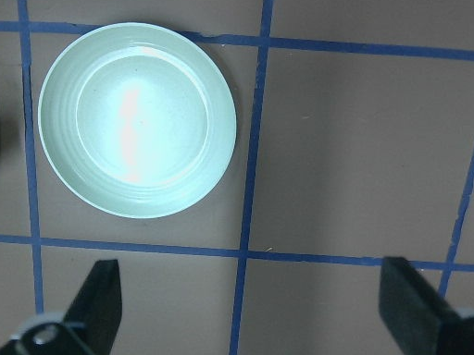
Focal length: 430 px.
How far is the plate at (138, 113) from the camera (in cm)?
42.1
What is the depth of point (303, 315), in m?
0.520
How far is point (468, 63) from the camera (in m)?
0.432
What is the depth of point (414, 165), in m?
0.463
